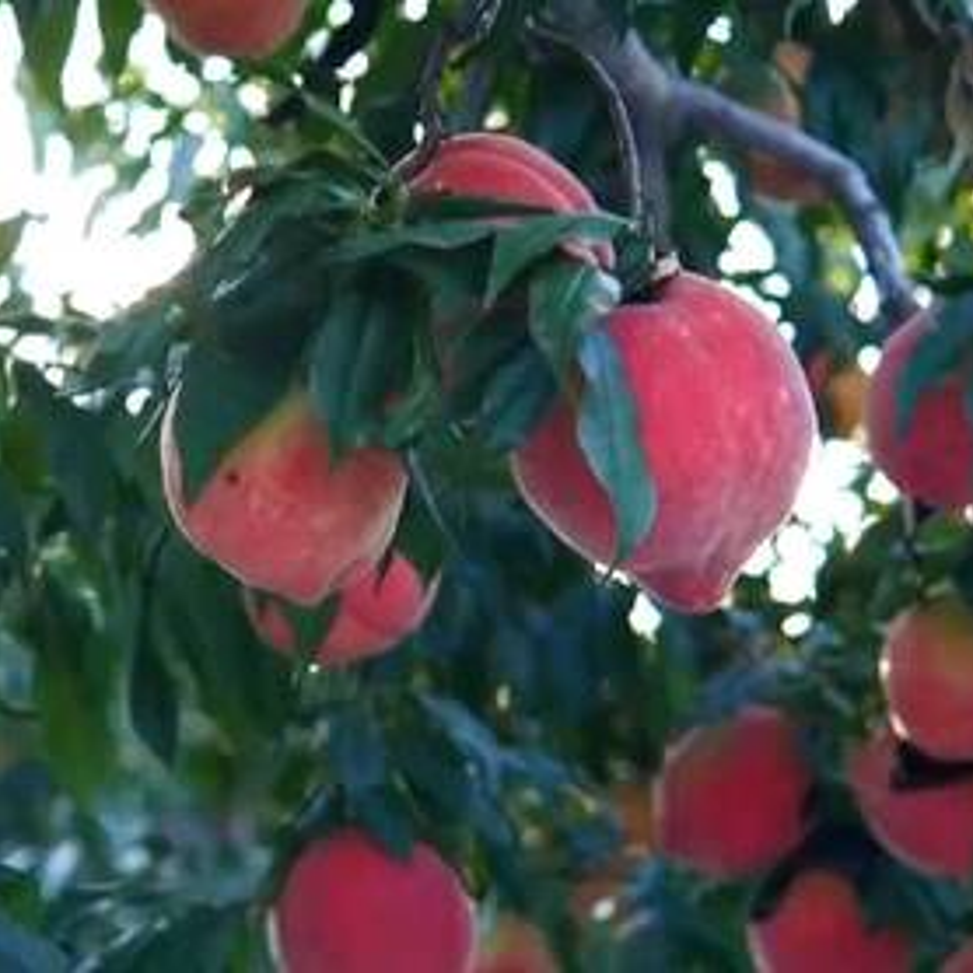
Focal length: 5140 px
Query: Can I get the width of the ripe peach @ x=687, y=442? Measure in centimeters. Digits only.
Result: 8.0
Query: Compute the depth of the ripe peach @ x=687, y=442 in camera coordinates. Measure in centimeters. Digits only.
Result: 138.5
